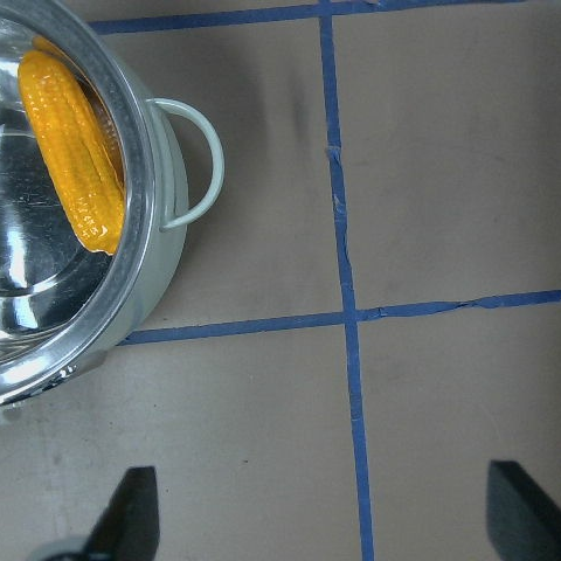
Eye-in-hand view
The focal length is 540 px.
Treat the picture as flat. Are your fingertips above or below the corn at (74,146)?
below
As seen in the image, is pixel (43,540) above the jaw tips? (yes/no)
no
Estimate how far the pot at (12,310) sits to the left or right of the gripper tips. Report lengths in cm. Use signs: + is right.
-20.3
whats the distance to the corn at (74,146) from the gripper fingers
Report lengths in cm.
25.5
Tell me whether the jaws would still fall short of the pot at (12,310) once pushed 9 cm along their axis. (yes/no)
yes
